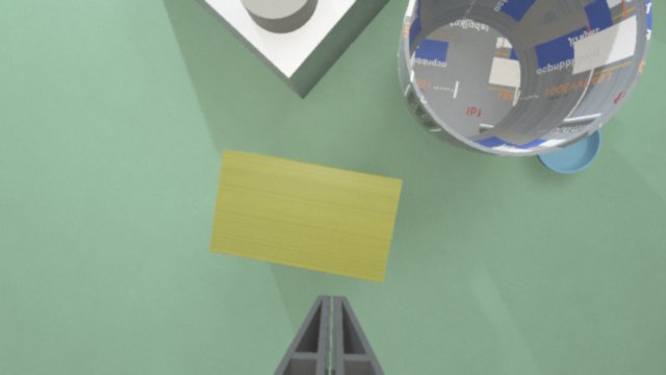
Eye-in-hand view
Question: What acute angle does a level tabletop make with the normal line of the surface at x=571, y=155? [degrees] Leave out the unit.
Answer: 90

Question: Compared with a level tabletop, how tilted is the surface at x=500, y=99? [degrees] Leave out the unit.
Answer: 0

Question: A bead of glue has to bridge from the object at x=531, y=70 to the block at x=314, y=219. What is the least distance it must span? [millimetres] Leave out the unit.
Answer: 40

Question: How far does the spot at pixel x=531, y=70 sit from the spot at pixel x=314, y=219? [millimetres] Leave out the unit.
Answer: 228

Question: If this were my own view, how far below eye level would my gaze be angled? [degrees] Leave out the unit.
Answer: 85

